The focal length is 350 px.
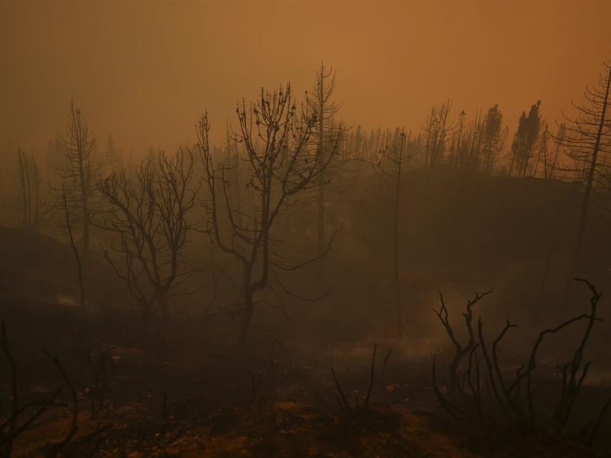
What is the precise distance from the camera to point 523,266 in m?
26.6

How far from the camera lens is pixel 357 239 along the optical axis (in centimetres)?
3153

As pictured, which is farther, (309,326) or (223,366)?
(309,326)

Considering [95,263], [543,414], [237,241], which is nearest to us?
[543,414]

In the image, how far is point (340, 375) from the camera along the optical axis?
1571cm

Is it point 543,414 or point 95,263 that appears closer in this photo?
point 543,414

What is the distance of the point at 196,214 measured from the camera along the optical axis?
50320 millimetres

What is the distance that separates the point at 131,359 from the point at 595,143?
991 inches

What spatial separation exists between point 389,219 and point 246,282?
69.3ft

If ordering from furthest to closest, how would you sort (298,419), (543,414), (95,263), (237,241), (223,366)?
(237,241)
(95,263)
(223,366)
(543,414)
(298,419)

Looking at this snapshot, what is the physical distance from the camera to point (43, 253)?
89.7ft

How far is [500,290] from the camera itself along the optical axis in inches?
993

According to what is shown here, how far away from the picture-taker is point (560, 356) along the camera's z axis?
2001 centimetres

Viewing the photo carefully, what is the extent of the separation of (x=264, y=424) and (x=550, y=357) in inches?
793

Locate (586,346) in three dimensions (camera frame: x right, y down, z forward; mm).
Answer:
(17063, 7133, 21291)

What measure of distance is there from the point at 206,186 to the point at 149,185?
49.4m

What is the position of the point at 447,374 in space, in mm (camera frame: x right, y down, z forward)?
(6172, 6293, 15248)

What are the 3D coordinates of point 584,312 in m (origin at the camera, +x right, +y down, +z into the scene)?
(18.32, 5.49, 23.03)

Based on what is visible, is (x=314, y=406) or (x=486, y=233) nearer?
(x=314, y=406)

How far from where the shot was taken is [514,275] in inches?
1023

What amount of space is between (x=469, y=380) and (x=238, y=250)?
98.3 feet

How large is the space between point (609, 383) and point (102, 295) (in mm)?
29336

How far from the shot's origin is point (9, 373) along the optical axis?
11.1 m
